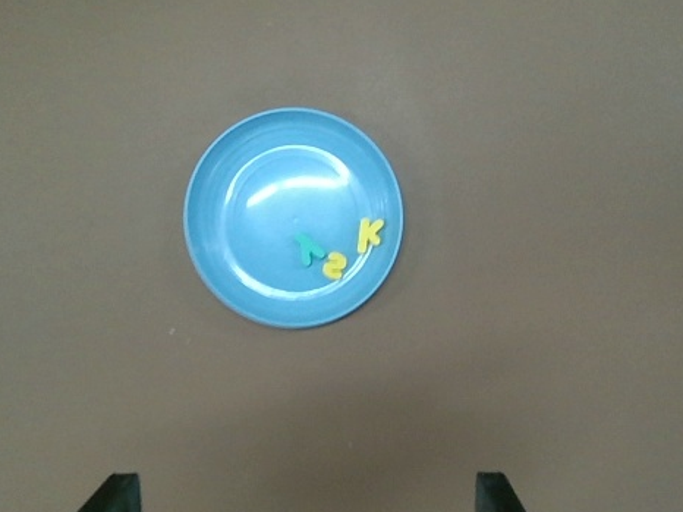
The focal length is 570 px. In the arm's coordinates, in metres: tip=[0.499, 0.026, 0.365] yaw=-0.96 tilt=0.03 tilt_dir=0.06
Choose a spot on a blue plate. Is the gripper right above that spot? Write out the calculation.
Blue plate: pixel (290, 191)
Where the gripper would land: (329, 314)
Offset right in the picture ≈ -0.034 m
Offset up in the picture ≈ 0.114 m
Picture right, in the arm's axes = (cos(yaw), sin(yaw)) = (cos(-0.96), sin(-0.96)) = (0.574, -0.819)
Picture up, in the arm's axes = (-sin(yaw), cos(yaw)) = (0.819, 0.574)
Move = offset right × picture right + offset up × picture up = -0.034 × (0.574, -0.819) + 0.114 × (0.819, 0.574) = (0.074, 0.093) m
Target = tip + move = (0.499, 0.026) + (0.074, 0.093) = (0.573, 0.119) m
Length of the move = √(0.074² + 0.093²) = 0.119 m
Lined up (within 0.02 m)? 0.119 ≥ 0.02, so no
